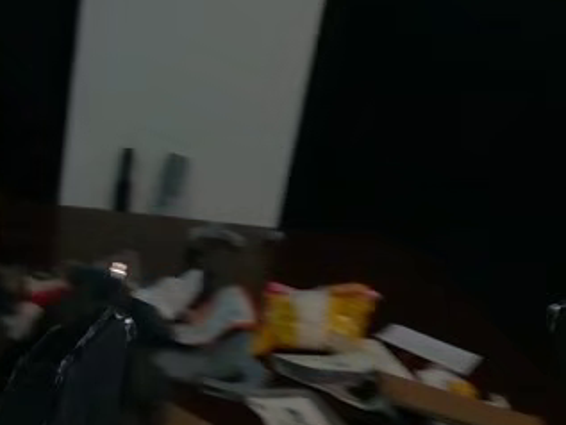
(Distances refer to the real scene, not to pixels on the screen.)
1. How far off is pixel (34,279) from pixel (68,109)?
about 17.7 in
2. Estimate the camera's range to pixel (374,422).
about 20.8 in
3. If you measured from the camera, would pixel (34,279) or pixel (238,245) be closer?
pixel (34,279)
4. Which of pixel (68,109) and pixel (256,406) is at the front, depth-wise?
pixel (256,406)
